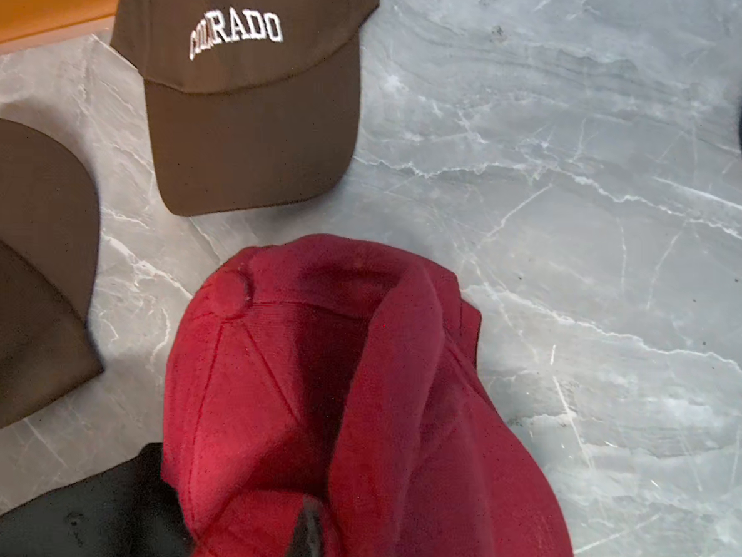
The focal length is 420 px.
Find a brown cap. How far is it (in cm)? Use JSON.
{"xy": [246, 4], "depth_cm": 25.6}
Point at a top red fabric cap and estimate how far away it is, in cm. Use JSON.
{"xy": [300, 338], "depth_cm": 14.4}
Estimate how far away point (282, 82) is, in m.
0.284
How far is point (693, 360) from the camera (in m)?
0.250
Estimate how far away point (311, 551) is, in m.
0.078
